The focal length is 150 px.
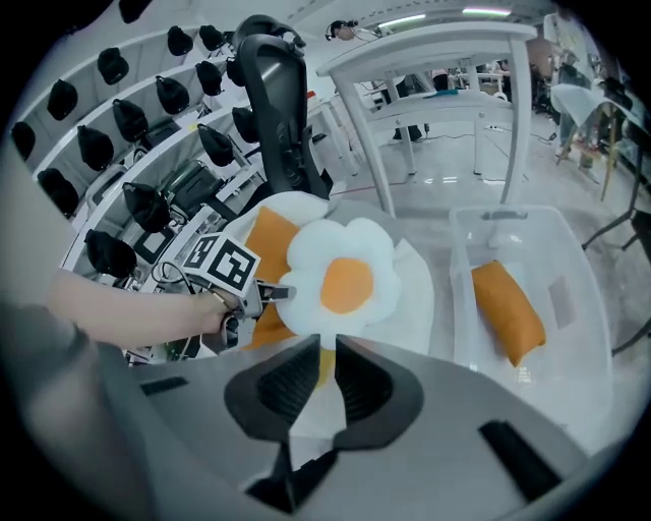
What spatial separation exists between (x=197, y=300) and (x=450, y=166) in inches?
63.76

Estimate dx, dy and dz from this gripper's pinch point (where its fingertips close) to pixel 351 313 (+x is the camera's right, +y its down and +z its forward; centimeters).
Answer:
(6.0, 7.5, 25.4)

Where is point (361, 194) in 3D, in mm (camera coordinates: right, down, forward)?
(269, -559, 1220)

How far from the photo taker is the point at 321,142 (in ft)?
7.682

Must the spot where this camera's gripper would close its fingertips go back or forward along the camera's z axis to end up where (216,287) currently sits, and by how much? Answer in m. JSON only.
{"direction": "forward", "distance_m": 0.062}

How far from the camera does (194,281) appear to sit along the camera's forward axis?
15.6cm

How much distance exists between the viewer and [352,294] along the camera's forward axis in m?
0.350

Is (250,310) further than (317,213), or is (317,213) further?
(317,213)

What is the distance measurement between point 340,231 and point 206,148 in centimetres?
84.5

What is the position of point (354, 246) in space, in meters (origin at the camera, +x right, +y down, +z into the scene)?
(0.057, -0.033, 0.348)

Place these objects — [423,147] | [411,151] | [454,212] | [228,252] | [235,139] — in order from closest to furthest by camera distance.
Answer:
1. [228,252]
2. [454,212]
3. [411,151]
4. [235,139]
5. [423,147]

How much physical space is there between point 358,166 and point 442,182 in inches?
38.95

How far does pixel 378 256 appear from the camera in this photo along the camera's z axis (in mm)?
349

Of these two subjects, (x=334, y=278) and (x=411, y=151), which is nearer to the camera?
(x=334, y=278)

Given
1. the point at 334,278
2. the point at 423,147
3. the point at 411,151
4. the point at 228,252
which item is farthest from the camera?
the point at 423,147

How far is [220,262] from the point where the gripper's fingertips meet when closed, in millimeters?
146

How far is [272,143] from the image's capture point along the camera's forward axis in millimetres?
405

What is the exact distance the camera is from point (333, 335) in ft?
1.133

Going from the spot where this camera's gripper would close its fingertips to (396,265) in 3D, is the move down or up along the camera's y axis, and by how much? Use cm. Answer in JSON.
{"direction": "up", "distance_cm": 4.2}

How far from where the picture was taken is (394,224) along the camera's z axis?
18.20 inches

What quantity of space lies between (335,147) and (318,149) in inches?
12.72

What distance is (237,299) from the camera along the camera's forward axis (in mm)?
181

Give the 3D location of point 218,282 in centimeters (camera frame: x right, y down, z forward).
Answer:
(-13.0, 2.5, 15.5)

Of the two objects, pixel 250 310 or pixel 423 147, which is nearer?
pixel 250 310

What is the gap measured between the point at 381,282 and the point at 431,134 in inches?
86.21

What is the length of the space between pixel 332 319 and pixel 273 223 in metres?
0.337

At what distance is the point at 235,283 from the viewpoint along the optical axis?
174 millimetres
